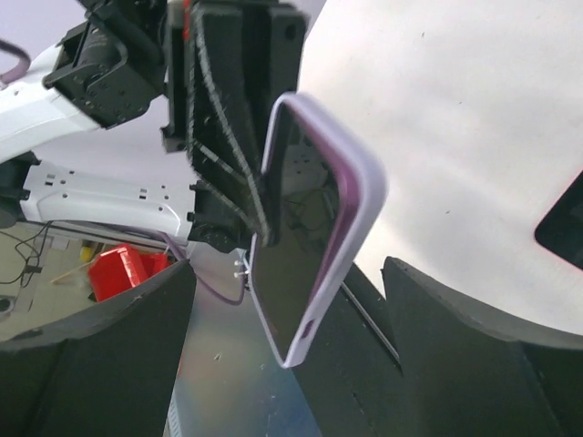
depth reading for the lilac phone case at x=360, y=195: 12.2 cm
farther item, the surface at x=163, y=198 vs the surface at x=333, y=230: the surface at x=163, y=198
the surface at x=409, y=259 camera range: 37.1 cm
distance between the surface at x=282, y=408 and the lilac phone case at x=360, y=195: 42.1 cm
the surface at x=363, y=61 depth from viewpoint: 51.9 cm
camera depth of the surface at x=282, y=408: 45.9 cm
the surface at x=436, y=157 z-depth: 37.6 cm
